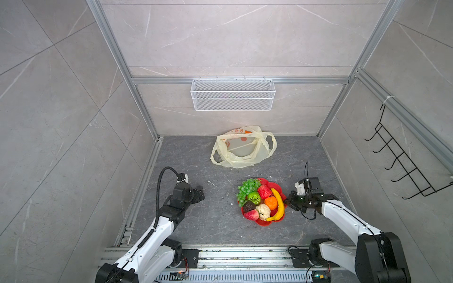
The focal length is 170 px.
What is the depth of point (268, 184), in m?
0.937
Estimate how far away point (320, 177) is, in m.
1.018
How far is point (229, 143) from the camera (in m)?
1.182
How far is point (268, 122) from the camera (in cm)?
118.0
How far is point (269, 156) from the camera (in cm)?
107.7
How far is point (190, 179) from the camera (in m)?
1.007
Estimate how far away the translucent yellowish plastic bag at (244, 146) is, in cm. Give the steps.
True span ≈ 37.7 cm
Edge pixels: (214, 146), (275, 146)
Span in the image = 275 − 214 = 61 px
Depth = focal length × true span / span in the image = 170 × 37.7 / 61 = 105.1 cm
